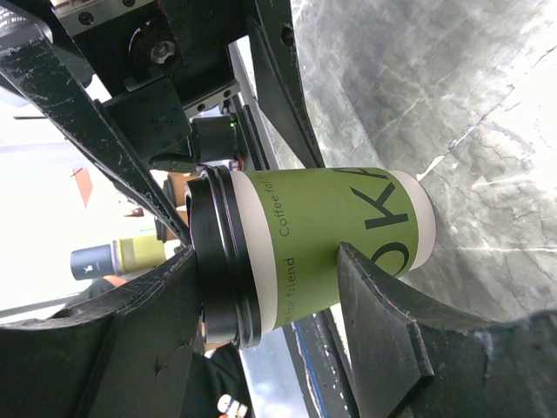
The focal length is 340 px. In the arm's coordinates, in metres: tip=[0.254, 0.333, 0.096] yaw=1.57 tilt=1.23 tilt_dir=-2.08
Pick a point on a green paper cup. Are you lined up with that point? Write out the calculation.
Green paper cup: pixel (294, 213)
Going straight down, the gripper lands at: (400, 224)
Offset right in the image: about 0.002 m
Offset up in the image: about 0.016 m
Image right, in the arm's axes = (cos(yaw), sin(yaw)) = (cos(1.57), sin(1.57)) = (0.001, 1.000)
Image up, in the arm's axes = (-sin(yaw), cos(yaw)) = (-1.000, 0.001)
Move = offset right * image right + offset up * image up = 0.002 * (0.001, 1.000) + 0.016 * (-1.000, 0.001) = (-0.016, 0.002) m
Goal = tip + move = (0.254, 0.333) + (-0.016, 0.002) = (0.238, 0.335) m
Length of the move = sqrt((-0.016)^2 + 0.002^2) = 0.016 m
Lined up (within 0.02 m)? 0.016 < 0.02, so yes
